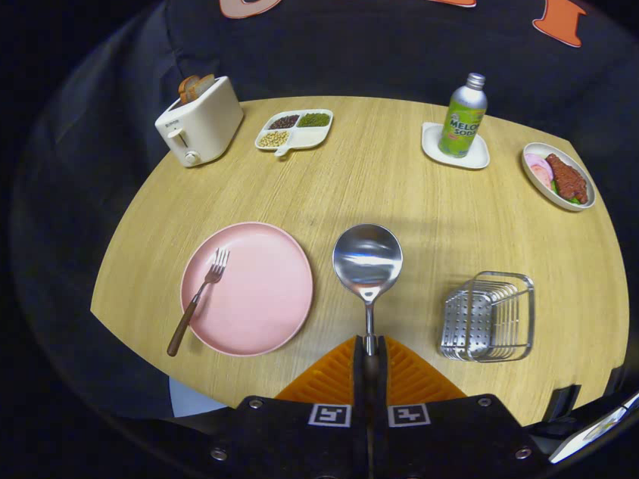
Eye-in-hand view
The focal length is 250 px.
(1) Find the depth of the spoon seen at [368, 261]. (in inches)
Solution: Approximately 5.9 inches.
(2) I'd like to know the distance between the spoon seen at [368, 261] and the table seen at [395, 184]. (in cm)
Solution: It's about 28.1 centimeters.
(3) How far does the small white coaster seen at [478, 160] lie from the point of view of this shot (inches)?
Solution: Roughly 15.0 inches.
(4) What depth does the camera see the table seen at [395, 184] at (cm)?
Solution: The table seen at [395, 184] sits about 38.7 centimeters away.
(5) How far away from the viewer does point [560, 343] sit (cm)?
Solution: Point [560, 343] sits about 19.3 centimeters away.
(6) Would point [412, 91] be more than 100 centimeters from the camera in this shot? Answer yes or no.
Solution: no
